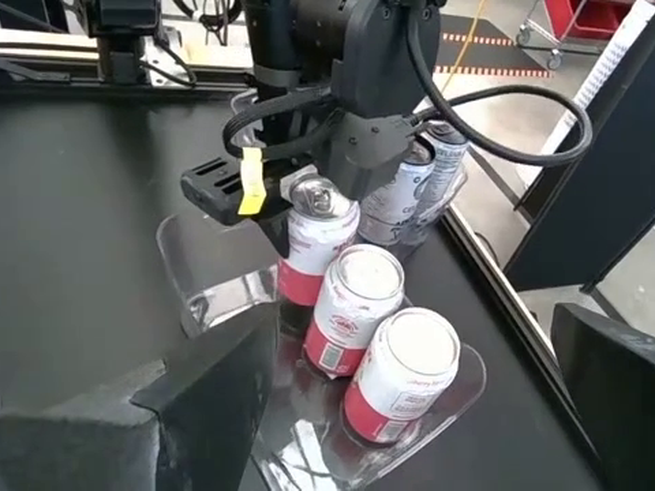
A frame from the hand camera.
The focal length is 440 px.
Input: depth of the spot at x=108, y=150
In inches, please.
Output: It's roughly 22.6 in from the lens.
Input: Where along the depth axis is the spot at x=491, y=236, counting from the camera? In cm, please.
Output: About 185.4 cm from the camera.
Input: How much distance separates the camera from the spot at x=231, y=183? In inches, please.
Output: The camera is 11.7 in from the spot at x=231, y=183.
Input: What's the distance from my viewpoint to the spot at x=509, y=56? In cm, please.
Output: I'd say 347.0 cm.
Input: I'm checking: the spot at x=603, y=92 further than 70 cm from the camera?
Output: yes
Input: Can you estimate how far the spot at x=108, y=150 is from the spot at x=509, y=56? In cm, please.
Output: Just about 367.6 cm.
